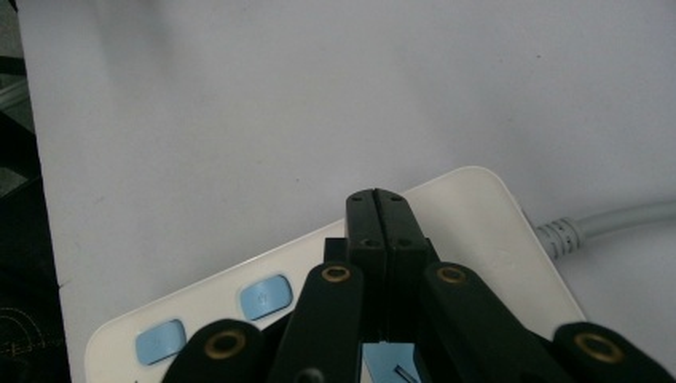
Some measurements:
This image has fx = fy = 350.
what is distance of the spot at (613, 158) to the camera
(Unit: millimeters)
141
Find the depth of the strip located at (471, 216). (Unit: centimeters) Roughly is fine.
12
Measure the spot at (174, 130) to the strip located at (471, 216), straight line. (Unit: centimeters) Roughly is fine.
16
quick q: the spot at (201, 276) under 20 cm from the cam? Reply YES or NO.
YES
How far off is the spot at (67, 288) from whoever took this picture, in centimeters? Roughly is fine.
17
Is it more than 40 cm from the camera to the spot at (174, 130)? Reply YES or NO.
NO
